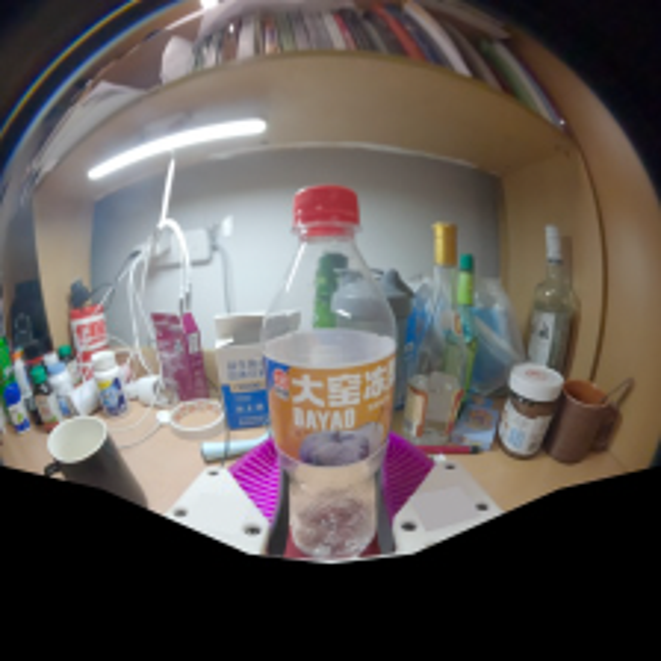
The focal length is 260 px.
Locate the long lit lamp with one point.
175,140
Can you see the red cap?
Yes
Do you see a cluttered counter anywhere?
Yes
